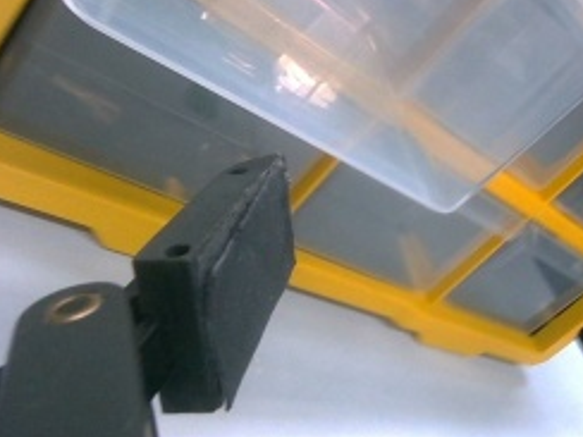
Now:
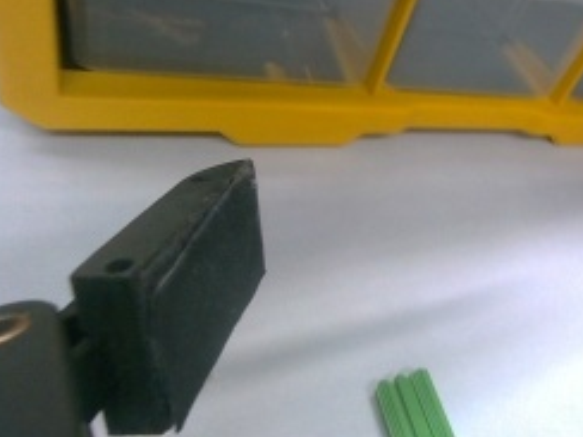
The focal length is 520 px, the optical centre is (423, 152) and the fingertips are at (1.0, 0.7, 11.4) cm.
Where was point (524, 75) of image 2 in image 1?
[409, 266]
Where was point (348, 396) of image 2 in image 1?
out of view
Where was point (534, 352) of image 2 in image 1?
out of view
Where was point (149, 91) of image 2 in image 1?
[37, 165]
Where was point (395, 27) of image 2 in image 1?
[305, 186]
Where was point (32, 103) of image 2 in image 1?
out of view
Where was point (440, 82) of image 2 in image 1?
[330, 248]
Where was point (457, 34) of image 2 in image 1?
[359, 211]
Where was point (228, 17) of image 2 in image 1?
[152, 121]
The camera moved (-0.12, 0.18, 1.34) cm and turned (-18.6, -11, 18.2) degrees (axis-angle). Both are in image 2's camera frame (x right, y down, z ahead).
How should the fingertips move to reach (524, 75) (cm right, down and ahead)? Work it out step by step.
In image 1: (409, 266)
Lens distortion: small
Corrected for the turn = (409, 266) rotated by (18.6, 11, -18.2) degrees = (518, 81)
Parallax in x = 518 − 524 = -6 px, too small to triangulate
Estimated depth ≈ 29.0 cm
Right of the camera = (x − centre x) × depth / focal length = (524 − 423) × 29.0 / 520 = 5.6 cm
Down from the camera = (y − centre y) × depth / focal length = (75 − 152) × 29.0 / 520 = -4.3 cm
From the fingertips = (right, down, depth) − fingertips = (5.6, -4.3, 29.0) − (1.0, 0.7, 11.4) = (4.6, -5.0, 17.6) cm
Between the fingers? no
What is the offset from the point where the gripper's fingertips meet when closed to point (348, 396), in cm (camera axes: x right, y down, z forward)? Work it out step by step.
In image 1: out of view, so can't triangulate
Estimated depth ≈ 16.3 cm
Right of the camera = (x − centre x) × depth / focal length = (348 − 423) × 16.3 / 520 = -2.4 cm
Down from the camera = (y − centre y) × depth / focal length = (396 − 152) × 16.3 / 520 = 7.6 cm
From the fingertips = (right, down, depth) − fingertips = (-2.4, 7.6, 16.3) − (1.0, 0.7, 11.4) = (-3.4, 6.9, 4.9) cm
Between the fingers? no
